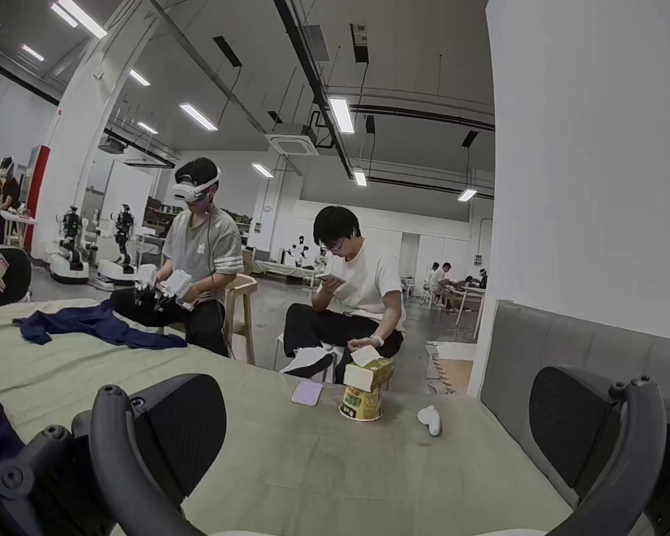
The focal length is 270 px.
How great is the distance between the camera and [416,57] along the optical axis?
14.204 ft

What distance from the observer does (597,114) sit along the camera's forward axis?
41.3 centimetres

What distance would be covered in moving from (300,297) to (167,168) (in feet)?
29.218

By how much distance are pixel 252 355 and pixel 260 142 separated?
9574mm

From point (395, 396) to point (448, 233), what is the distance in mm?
8485

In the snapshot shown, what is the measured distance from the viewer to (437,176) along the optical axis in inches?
345.63

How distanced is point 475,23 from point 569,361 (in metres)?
5.509

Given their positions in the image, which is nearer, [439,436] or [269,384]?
[439,436]

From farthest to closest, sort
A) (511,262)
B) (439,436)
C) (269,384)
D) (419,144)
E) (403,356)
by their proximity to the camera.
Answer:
(419,144)
(403,356)
(511,262)
(269,384)
(439,436)

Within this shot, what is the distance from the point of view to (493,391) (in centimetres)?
74.1

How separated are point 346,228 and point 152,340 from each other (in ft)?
3.219

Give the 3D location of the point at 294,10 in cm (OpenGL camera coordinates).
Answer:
(-69.7, 327.9, -240.8)

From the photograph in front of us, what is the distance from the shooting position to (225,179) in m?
9.658

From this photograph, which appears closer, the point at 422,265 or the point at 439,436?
the point at 439,436

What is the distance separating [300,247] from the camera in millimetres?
9104

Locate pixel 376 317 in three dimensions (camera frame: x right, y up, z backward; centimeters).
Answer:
(20.3, -25.0, -132.1)

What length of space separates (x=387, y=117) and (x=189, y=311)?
783.1cm

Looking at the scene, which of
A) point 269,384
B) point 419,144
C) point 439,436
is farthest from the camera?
point 419,144

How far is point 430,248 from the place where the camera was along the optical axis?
27.902 feet

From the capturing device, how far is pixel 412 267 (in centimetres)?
866.0

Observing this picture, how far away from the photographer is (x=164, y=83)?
590.8cm

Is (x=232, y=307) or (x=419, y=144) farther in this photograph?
(x=419, y=144)

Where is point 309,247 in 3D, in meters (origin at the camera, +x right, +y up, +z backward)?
(-0.852, 0.690, -9.063)
